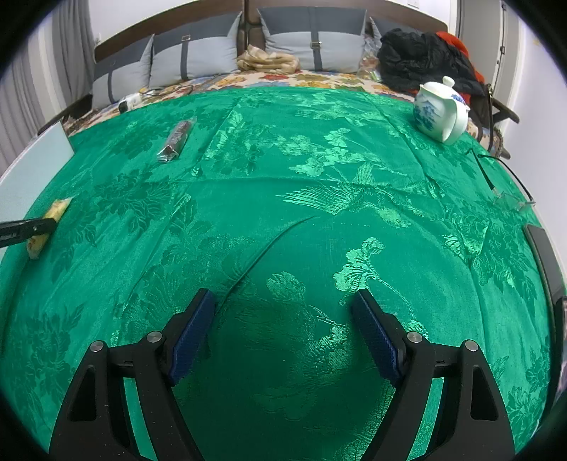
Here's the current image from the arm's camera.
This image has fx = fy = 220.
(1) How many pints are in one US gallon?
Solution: 8 pints
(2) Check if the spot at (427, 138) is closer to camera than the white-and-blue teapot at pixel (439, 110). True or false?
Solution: false
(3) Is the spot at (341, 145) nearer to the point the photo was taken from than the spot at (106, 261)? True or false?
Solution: false
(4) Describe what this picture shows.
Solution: A table covered with a shiny green patterned cloth has a few items around its edges, including a white and blue teapot and a pair of glasses, with grey cushions on a sofa behind it.
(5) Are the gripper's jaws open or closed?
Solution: Open
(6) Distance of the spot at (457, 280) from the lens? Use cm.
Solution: around 11.9 centimetres
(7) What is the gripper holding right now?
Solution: Nothing
